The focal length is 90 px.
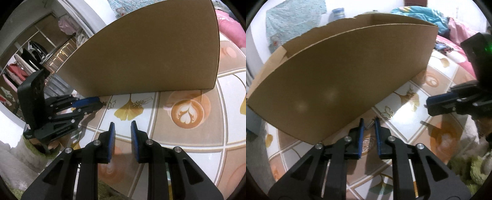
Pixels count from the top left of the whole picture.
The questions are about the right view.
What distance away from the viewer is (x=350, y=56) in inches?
2.38

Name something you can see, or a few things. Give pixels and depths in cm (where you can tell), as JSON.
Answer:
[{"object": "gold chain", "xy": [411, 91]}, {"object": "big cardboard box", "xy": [341, 73], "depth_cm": 6.7}, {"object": "patterned tablecloth", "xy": [407, 123], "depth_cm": 12.7}, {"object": "pale butterfly pendant", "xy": [387, 112], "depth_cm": 13.9}]

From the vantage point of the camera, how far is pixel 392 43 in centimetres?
7.5

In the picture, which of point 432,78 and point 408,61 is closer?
point 408,61

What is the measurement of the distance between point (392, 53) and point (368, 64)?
30mm

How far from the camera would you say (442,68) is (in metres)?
0.192

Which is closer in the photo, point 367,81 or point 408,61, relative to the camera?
point 367,81

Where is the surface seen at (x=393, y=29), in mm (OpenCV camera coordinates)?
(20, -58, 62)

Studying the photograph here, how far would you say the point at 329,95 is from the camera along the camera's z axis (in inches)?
2.89

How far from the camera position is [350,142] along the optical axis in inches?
3.04

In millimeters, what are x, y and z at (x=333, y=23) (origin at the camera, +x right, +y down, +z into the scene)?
(-98, -203, 184)

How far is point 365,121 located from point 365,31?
0.112 meters

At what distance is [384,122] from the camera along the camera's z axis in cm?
13.0

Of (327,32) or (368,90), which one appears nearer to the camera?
(368,90)

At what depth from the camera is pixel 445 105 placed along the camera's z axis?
0.317ft

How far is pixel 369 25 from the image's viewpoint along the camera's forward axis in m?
0.248

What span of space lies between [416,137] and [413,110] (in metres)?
0.045

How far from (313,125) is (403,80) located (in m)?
0.150
